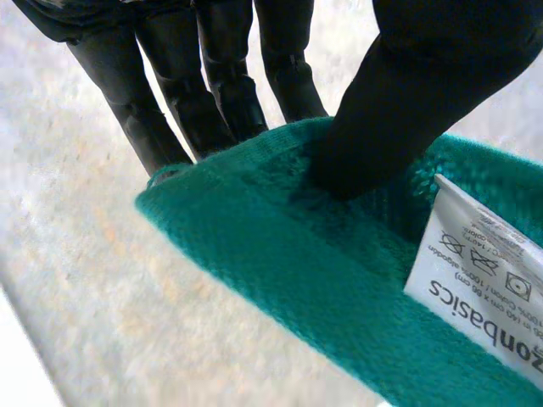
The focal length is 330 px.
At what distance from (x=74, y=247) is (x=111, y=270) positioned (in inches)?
3.55

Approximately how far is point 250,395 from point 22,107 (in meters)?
0.764

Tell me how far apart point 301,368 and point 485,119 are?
732 millimetres

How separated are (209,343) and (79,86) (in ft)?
2.015

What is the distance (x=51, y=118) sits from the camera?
704 mm

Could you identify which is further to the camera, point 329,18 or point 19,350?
point 329,18

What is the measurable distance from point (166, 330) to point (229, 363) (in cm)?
14.1

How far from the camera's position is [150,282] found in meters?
0.671

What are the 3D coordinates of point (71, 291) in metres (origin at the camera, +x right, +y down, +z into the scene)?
(-0.397, 0.168, 0.654)

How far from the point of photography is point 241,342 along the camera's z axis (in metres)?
0.669

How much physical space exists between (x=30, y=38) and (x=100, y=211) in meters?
0.424

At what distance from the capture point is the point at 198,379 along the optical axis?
25.56 inches

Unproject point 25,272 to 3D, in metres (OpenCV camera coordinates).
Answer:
(-0.489, 0.131, 0.652)

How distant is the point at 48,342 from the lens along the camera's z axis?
2.082ft

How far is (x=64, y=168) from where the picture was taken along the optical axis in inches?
27.25

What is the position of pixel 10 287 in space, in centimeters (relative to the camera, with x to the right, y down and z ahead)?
(-51.1, 15.9, 64.4)

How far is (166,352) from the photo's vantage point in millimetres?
652

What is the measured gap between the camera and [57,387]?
62.2cm

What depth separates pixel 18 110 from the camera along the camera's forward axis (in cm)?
69.9
